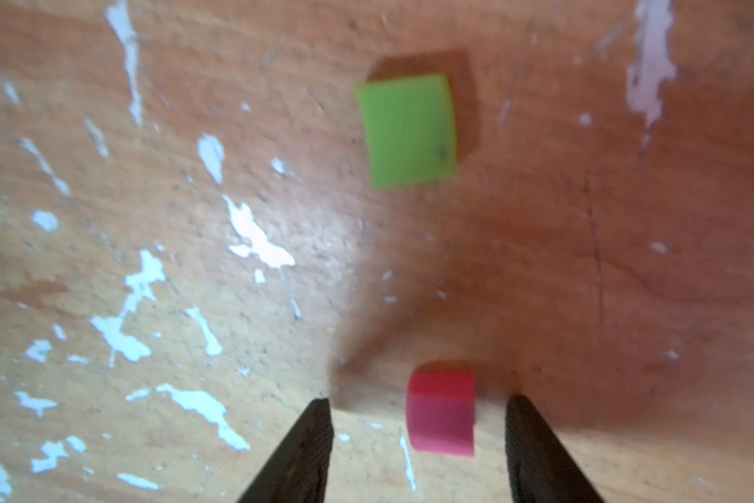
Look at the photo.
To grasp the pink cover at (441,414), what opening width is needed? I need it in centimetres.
About 1.7 cm.
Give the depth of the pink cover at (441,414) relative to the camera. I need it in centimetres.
About 8.9 cm.
